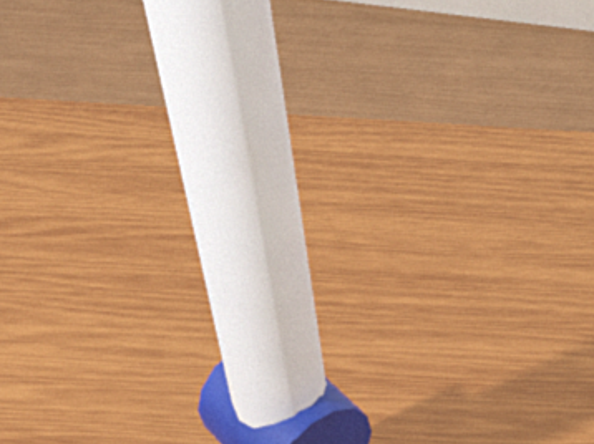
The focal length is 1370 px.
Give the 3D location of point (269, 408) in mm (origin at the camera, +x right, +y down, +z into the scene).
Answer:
(-16, 113, 833)

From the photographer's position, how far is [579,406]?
103.0 centimetres

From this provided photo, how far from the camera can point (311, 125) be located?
52.90 inches

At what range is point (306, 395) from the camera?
83.6 centimetres

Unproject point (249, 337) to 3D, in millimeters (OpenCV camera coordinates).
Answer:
(-27, 67, 793)

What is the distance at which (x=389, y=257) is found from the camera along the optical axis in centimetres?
117.8

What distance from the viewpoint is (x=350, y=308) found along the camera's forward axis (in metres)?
1.125

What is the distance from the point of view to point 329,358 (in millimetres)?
1077

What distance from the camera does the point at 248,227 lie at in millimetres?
737

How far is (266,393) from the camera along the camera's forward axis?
32.45 inches

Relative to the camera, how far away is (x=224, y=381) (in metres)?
0.876
